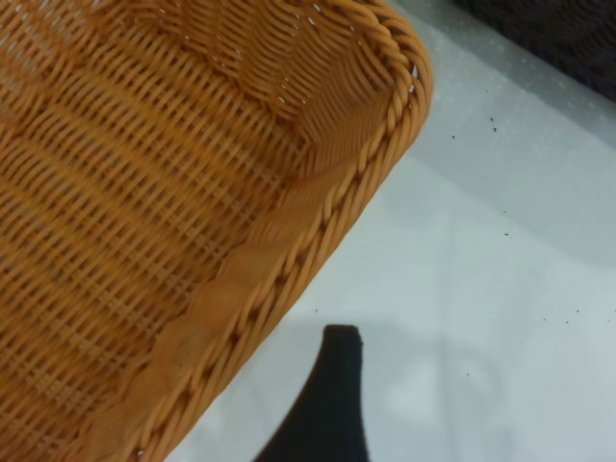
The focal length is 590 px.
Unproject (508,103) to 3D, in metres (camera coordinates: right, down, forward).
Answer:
(0.103, -0.071, 0.314)

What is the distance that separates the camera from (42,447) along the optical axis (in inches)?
10.40

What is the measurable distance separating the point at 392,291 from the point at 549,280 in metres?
0.080

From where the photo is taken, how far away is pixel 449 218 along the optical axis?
0.301 m

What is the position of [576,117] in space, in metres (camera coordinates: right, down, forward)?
(0.138, -0.064, 0.315)

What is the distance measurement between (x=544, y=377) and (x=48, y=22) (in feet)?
0.952

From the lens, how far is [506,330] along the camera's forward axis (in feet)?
0.959

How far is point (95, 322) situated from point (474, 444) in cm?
18.7

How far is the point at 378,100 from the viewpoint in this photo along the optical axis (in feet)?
0.774

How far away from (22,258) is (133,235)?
5.0 cm

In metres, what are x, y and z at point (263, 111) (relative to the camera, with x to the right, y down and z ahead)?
(-0.026, -0.064, 0.296)

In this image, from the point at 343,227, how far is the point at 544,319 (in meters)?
0.138

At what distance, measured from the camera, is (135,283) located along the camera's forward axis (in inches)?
11.01

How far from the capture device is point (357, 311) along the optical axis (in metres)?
0.290

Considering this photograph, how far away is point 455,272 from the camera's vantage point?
0.296 m

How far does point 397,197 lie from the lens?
30.1cm

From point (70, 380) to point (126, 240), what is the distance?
2.70 inches

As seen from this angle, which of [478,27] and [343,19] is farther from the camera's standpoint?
[478,27]

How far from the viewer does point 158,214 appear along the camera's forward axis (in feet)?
0.933
